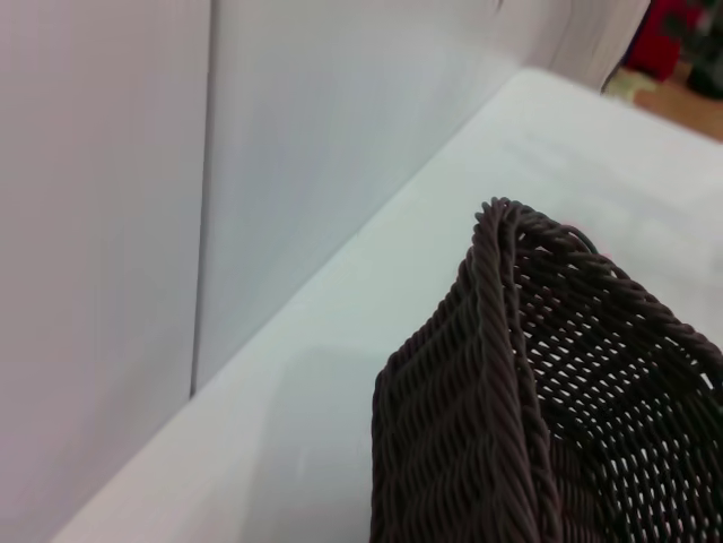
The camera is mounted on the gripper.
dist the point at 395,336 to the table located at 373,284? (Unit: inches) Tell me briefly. That's roughly 2.0 in.
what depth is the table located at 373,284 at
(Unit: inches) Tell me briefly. I'd say 19.6 in.
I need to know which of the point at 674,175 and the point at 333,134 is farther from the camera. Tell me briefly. The point at 674,175 is further away.
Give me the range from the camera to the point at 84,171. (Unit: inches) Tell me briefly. About 8.9 in from the camera.
